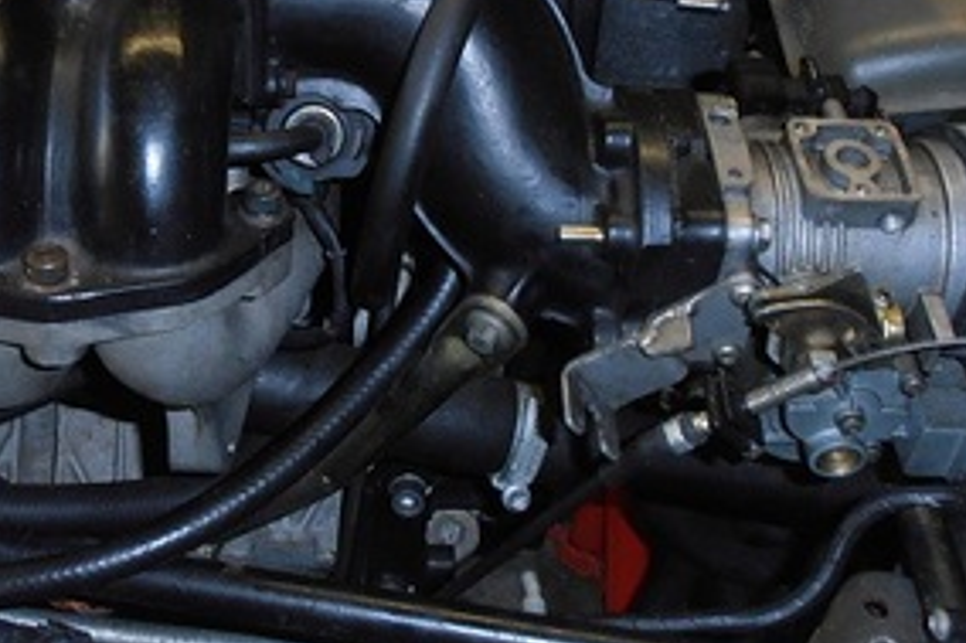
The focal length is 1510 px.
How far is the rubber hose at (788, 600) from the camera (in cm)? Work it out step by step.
Endpoints: (647, 635), (954, 490)
Physical size ~ 13.8 cm
Size in the image = sqrt((954 - 647)**2 + (635 - 490)**2) = 340 px
Distance from the camera = focal length * physical size / size in the image = 1510 * 13.8 / 340 = 61.3 cm
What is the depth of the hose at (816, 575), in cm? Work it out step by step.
Endpoints: (664, 637), (961, 496)
Physical size ~ 13.5 cm
Size in the image = sqrt((961 - 664)**2 + (637 - 496)**2) = 329 px
Distance from the camera = focal length * physical size / size in the image = 1510 * 13.5 / 329 = 62.0 cm
